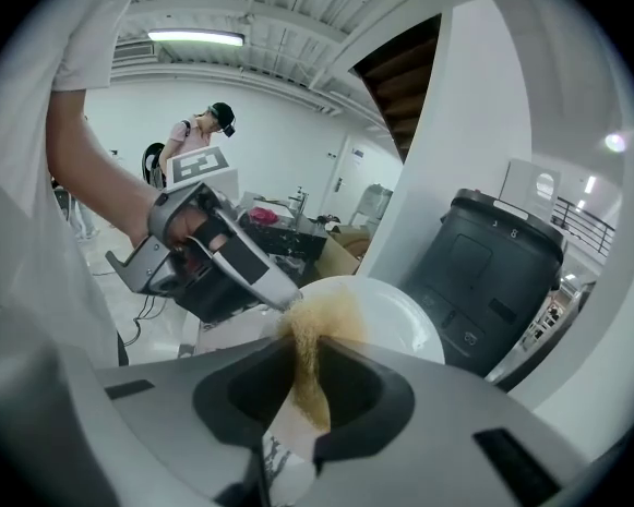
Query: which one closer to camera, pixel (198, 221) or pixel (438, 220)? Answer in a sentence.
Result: That's pixel (198, 221).
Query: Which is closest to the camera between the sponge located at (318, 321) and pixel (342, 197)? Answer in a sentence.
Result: I'd say the sponge located at (318, 321).
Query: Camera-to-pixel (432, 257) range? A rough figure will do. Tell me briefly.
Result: 0.6 meters, roughly.
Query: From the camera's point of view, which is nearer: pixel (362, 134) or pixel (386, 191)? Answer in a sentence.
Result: Pixel (386, 191) is closer.
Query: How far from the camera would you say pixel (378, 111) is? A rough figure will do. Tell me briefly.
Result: 2.1 meters, roughly.
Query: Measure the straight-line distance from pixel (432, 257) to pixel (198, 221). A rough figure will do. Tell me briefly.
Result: Looks like 0.8 meters.
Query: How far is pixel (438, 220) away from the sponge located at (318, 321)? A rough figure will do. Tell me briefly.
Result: 1.1 meters
